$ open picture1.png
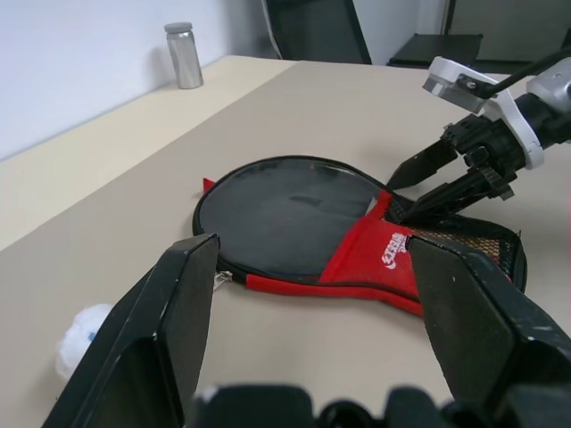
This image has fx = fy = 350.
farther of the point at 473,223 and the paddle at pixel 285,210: the paddle at pixel 285,210
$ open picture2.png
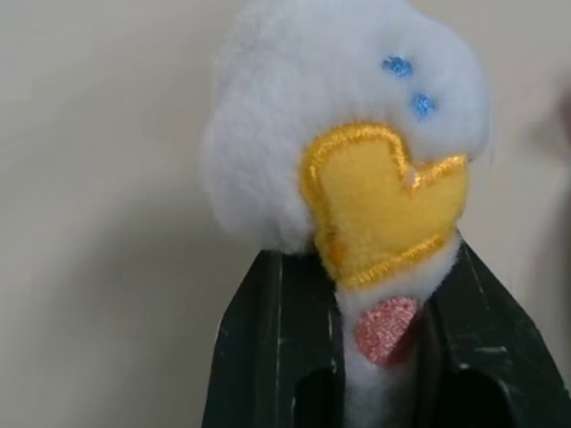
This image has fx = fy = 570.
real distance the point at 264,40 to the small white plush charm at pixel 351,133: 1.9 centimeters
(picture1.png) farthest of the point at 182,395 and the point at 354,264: the point at 354,264
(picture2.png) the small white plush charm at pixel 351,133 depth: 6.8 centimeters
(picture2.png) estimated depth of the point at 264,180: 7.0 centimeters
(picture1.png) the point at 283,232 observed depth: 31.7 centimeters
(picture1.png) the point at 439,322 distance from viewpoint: 8.3 centimeters
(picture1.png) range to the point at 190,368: 7.2 centimeters
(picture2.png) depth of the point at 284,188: 6.9 centimeters
